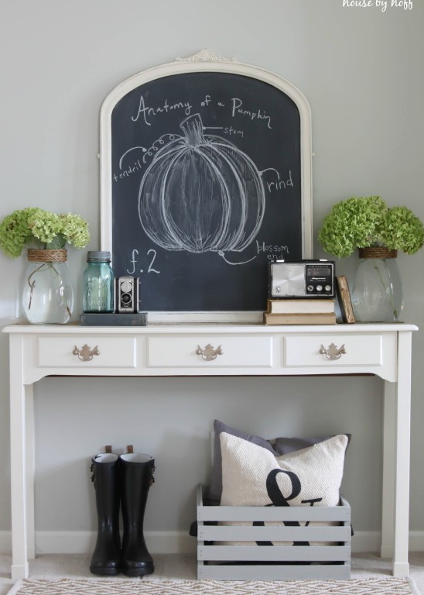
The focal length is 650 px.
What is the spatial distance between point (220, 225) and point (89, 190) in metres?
0.53

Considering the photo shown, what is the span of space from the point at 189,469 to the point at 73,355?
0.70 metres

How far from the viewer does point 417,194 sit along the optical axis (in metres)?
2.54

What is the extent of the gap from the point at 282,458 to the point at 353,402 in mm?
397

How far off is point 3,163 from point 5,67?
37cm

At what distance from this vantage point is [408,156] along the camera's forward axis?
254 cm

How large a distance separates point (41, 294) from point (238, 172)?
89cm

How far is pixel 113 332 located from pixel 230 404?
61 centimetres

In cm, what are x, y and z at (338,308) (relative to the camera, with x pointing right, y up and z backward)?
(50, -4, -258)

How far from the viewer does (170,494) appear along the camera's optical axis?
2590 millimetres

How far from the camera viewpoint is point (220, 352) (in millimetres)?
2254

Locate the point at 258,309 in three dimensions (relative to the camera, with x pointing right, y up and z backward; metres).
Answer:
(0.18, -0.05, -2.53)

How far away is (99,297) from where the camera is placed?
242 centimetres

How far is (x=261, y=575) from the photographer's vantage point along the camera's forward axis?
2.27 metres

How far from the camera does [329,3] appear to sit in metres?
2.52

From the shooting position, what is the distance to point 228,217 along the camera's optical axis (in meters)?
2.53

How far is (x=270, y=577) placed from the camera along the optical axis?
227 cm

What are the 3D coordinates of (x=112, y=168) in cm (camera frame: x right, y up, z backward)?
(-38, 50, -251)
